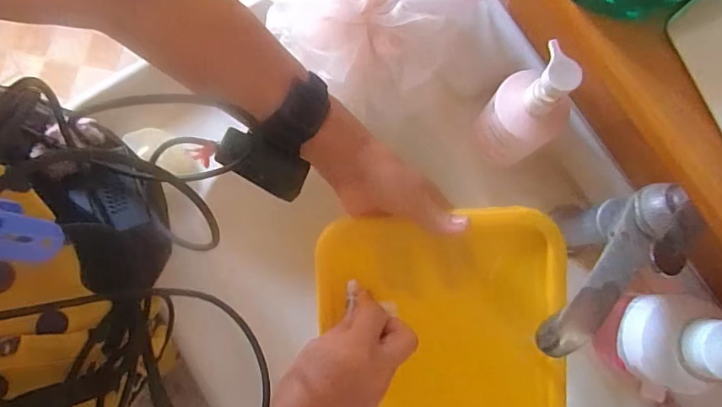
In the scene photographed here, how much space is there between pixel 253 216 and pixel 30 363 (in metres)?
0.27

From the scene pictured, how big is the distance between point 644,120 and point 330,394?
0.27 metres

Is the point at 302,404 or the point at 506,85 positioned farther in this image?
the point at 506,85

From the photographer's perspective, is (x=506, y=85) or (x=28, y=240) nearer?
(x=28, y=240)

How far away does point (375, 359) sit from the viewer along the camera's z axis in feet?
1.20

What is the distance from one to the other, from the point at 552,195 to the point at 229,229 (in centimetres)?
35.6

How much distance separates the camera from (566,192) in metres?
0.52

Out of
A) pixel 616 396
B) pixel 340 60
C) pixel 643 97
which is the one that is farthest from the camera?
pixel 616 396

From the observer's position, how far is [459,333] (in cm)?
49.8

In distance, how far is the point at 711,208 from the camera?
0.25m

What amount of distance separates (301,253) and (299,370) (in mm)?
183

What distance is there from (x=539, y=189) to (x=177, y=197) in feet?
1.27

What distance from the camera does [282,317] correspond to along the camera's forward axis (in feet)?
1.67

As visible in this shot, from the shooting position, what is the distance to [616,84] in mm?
256

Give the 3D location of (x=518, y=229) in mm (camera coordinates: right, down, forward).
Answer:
(142, 23, 430)

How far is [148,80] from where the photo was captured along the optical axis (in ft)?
1.68

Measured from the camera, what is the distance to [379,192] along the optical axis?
1.320ft

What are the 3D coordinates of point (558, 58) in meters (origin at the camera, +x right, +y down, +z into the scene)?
(0.154, -0.112, 0.370)

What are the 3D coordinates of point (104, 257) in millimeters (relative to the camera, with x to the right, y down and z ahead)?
(-210, 44, 388)

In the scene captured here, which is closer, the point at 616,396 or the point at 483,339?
the point at 483,339

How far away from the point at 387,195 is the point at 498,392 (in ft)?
0.76

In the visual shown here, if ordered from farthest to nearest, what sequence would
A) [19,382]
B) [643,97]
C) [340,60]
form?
[340,60] → [19,382] → [643,97]

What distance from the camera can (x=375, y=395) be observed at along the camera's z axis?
1.215 ft
